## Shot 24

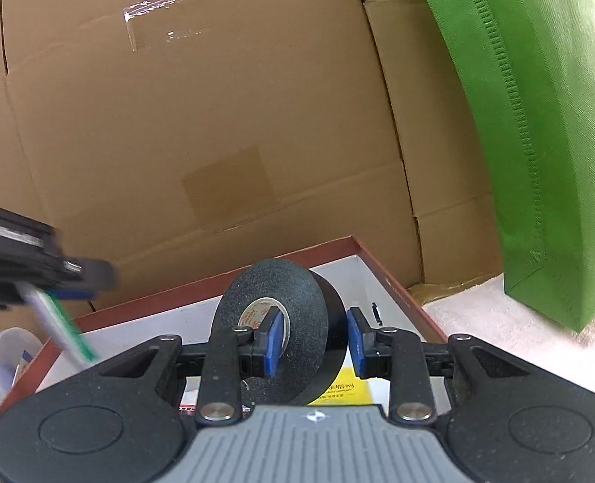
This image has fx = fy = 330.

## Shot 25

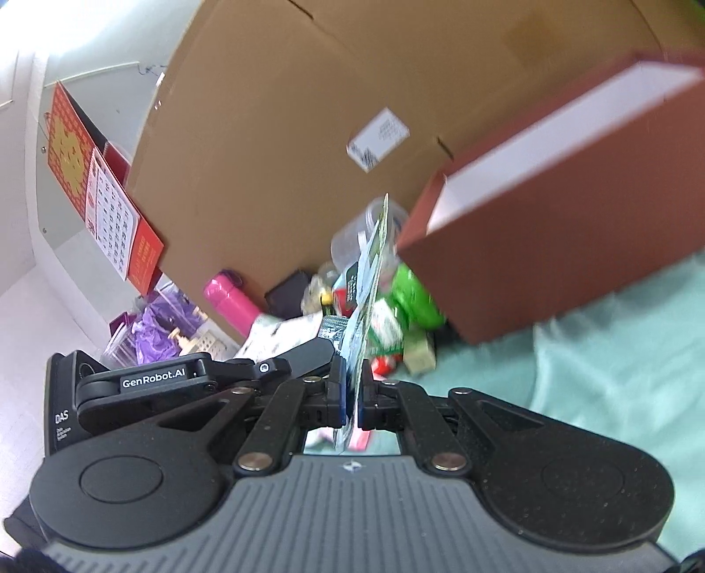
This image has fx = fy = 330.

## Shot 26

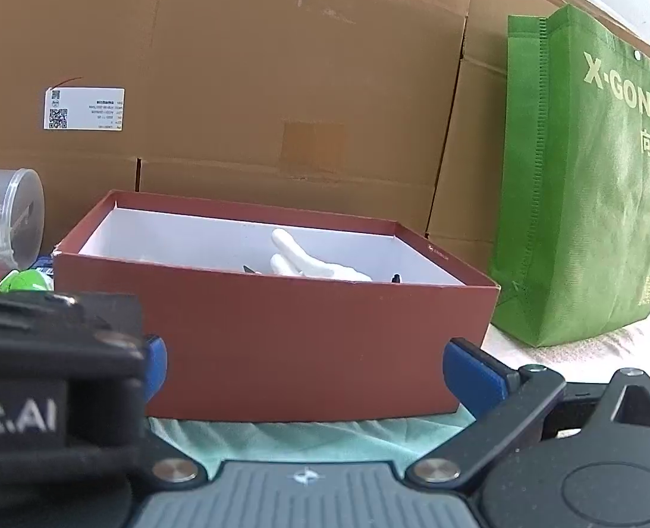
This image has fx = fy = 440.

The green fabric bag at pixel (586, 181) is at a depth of 0.39 meters.
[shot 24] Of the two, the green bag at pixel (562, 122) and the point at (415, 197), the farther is the point at (415, 197).
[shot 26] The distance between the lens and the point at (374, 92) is 0.45 meters.
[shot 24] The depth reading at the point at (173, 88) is 0.24 meters.
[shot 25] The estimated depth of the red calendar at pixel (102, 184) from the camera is 0.60 meters.
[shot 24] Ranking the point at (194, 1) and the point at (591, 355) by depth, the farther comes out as the point at (194, 1).
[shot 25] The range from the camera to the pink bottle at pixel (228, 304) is 0.61 meters.
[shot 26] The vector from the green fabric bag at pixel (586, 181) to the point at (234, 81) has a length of 0.37 meters.
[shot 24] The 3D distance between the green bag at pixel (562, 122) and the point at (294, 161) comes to 0.21 meters.
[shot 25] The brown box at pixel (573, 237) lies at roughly 0.17 meters from the camera.
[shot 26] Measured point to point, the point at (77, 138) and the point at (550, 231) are 0.48 meters apart.
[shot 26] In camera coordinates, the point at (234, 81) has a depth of 0.40 meters.
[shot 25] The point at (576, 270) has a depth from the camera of 0.18 meters.
